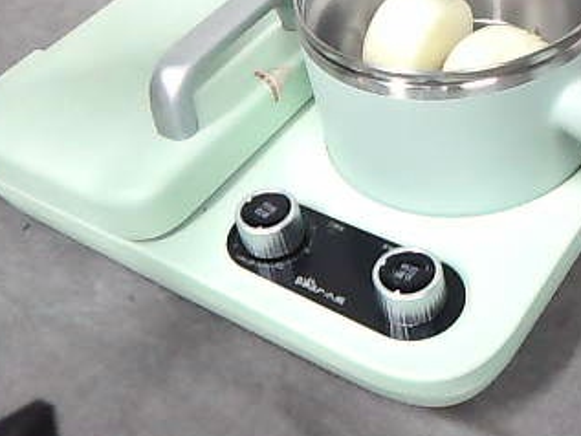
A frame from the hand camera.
d(the surface at (427, 332), the steamer @ (448, 118)) = 4 inches
point-to-point distance the surface at (158, 207)–the surface at (279, 103) = 4 inches
foreground pick, the surface at (173, 222) vs the steamer @ (448, 118) = the steamer @ (448, 118)
sensor-to-surface at (211, 204) distance = 18 inches
point-to-point distance the surface at (211, 204)–the surface at (173, 222) = 1 inch
camera-to-surface at (279, 103) distance = 19 inches
farther from camera (the surface at (427, 332) vs the surface at (158, 207)) = the surface at (158, 207)
